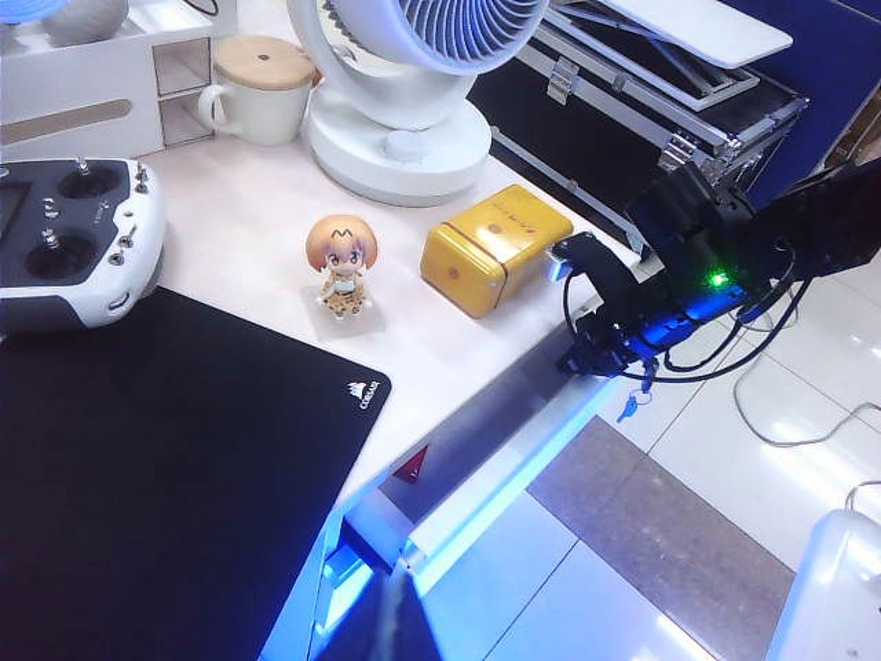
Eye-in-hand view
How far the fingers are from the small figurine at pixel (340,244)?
405 mm.
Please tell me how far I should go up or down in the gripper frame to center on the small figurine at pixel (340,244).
Down: 94 mm.
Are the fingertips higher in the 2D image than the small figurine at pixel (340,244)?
No.
